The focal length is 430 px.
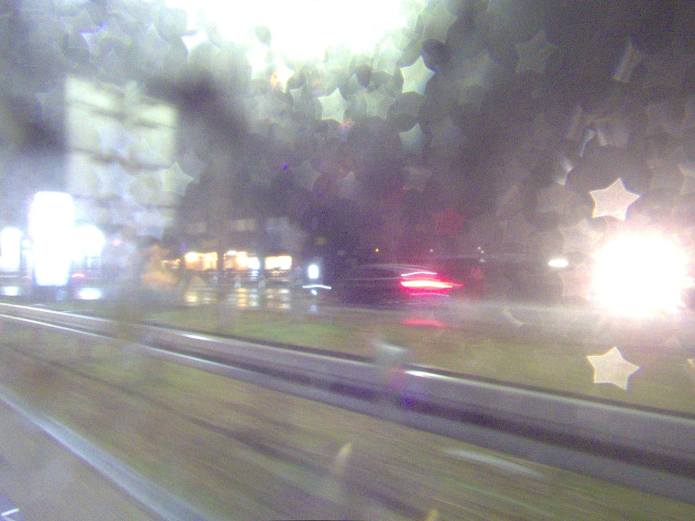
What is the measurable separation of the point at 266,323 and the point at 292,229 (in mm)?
27898

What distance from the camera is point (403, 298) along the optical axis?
13.6 meters

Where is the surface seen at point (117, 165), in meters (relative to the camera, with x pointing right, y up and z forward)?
(-5.30, 2.13, 9.66)

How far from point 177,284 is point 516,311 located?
2343cm

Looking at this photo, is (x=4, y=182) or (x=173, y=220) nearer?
(x=173, y=220)

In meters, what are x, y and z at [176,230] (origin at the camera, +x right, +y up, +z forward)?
(-16.73, 2.83, 41.33)

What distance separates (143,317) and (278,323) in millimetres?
3940

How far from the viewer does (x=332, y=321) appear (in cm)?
925

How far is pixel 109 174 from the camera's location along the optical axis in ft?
31.2

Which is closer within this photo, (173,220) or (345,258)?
(173,220)

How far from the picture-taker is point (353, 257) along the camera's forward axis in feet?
146

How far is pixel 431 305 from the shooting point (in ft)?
42.3

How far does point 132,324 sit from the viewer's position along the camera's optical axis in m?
9.55

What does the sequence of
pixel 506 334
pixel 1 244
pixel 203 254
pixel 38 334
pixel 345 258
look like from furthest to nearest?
pixel 1 244 → pixel 203 254 → pixel 345 258 → pixel 38 334 → pixel 506 334

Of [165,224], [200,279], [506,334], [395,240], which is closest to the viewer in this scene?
[506,334]

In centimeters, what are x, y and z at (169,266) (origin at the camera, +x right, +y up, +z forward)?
(-1258, -45, 2981)

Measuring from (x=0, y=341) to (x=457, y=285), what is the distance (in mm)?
10720

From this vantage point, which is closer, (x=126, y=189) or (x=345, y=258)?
(x=126, y=189)

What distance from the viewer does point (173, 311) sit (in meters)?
11.8

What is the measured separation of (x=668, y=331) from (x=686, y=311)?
5.33 m

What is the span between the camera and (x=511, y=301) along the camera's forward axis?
1613 cm

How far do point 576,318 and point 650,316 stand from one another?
204cm

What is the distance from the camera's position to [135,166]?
10.0 m
